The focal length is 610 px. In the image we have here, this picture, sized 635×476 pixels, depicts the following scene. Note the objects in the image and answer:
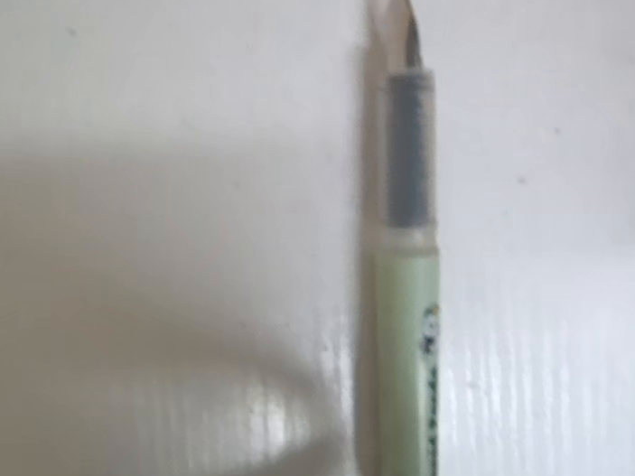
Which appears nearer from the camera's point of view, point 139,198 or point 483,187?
point 139,198

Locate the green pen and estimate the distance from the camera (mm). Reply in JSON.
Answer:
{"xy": [405, 351], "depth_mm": 119}

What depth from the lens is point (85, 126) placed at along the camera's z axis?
0.302ft

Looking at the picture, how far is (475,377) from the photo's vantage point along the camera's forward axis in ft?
0.424

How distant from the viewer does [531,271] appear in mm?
131

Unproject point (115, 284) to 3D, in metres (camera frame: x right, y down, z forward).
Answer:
(-0.033, 0.007, 0.097)

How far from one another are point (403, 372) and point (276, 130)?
0.165ft

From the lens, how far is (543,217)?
130 millimetres

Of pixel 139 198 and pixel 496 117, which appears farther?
pixel 496 117

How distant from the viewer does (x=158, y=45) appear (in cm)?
9.5

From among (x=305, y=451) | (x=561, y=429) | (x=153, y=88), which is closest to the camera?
(x=153, y=88)

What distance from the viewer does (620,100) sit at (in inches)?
5.28

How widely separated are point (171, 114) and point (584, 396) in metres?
0.109

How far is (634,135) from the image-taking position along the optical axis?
0.137 metres

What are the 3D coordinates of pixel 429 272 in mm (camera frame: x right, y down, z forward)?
(21, 6, 119)

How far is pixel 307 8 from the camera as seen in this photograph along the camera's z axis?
104mm

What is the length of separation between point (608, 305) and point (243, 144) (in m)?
0.091
